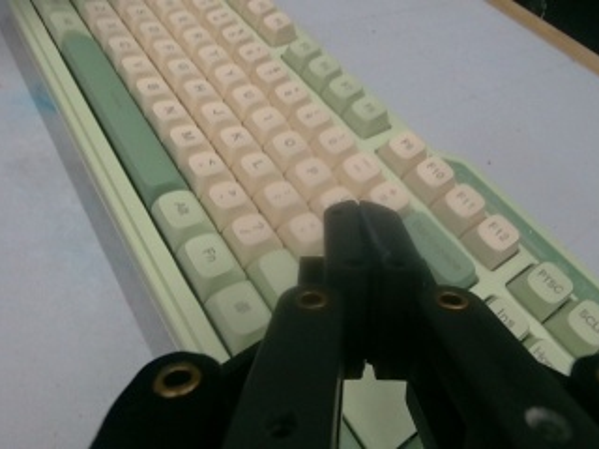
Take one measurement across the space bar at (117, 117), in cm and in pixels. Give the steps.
Real size ≈ 1.7 cm
Edge pixels: (102, 126), (136, 106)
Size in the image = √((136 - 102)² + (126 - 106)²) = 39 px
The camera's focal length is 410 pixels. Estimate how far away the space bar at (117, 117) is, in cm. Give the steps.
Depth = focal length · real size / size in the image = 410 · 1.7 / 39 = 17.9 cm
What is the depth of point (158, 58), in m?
0.21
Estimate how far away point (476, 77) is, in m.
0.32
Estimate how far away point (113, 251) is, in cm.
16.9
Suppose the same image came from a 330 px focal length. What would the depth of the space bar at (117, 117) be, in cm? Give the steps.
Depth = focal length · real size / size in the image = 330 · 1.7 / 39 = 14.4 cm
